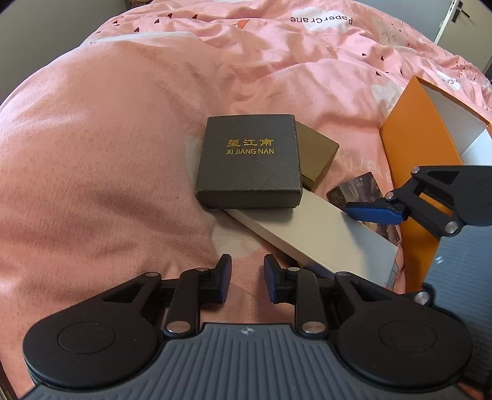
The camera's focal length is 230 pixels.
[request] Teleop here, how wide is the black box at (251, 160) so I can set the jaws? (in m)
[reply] 0.069
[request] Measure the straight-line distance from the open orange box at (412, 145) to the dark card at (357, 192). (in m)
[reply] 0.102
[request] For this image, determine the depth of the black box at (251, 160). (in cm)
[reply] 15.4
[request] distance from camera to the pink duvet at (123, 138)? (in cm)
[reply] 10.7
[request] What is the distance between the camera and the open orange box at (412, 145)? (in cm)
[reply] 21.1
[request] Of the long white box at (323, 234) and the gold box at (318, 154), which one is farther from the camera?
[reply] gold box
